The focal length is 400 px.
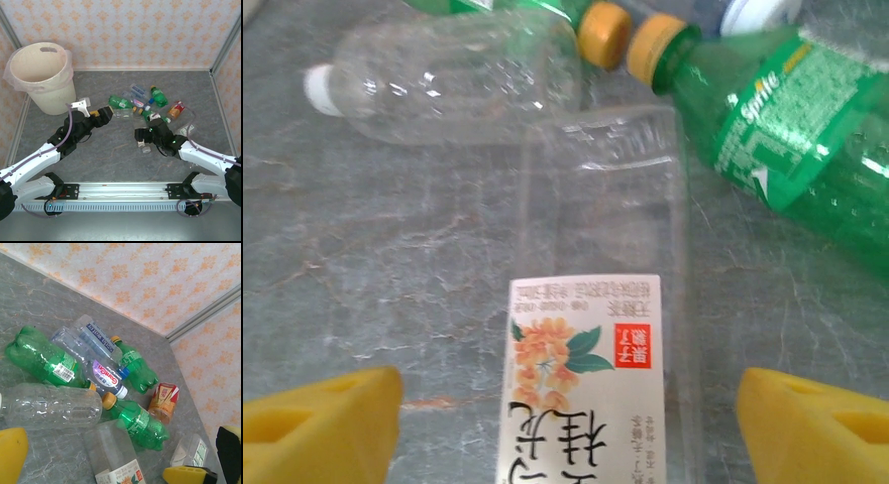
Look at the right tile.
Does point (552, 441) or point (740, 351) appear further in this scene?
point (740, 351)

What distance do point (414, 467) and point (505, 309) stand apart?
84 mm

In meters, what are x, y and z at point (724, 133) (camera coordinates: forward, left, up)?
(0.143, -0.056, 0.038)

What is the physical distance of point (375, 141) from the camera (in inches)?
10.20

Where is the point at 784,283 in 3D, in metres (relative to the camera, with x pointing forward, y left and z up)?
(0.166, -0.091, -0.019)

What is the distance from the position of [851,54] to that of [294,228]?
30.5 cm

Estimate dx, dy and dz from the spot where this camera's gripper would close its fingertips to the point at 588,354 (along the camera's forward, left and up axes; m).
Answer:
(0.034, -0.006, -0.002)

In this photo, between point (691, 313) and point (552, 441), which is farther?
point (691, 313)

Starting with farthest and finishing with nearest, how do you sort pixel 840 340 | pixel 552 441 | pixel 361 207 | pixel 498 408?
pixel 361 207 → pixel 498 408 → pixel 840 340 → pixel 552 441

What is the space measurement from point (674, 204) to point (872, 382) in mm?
104

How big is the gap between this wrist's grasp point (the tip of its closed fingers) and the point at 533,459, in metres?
0.049

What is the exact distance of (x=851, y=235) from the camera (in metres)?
0.132

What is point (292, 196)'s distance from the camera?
265mm

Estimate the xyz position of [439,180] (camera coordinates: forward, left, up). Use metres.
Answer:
(0.234, 0.078, 0.034)

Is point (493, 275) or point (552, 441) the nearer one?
point (552, 441)

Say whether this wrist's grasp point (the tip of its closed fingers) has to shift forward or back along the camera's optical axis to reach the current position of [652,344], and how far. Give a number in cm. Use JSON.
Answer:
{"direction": "forward", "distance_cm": 3.0}

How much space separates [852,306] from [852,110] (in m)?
0.080

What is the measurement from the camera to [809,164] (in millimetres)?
127

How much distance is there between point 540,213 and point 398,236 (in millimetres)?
88

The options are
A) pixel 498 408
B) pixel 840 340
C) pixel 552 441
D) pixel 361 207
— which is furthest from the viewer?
pixel 361 207

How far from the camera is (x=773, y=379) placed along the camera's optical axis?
82mm

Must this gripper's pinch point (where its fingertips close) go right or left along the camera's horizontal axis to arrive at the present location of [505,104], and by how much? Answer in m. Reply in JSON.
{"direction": "left", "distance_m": 0.027}

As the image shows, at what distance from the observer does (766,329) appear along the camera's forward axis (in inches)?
6.38

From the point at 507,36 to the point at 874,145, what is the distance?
143mm

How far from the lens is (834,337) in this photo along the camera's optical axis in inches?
6.08

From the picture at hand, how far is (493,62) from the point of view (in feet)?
0.542

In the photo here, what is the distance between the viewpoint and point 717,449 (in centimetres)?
15.4
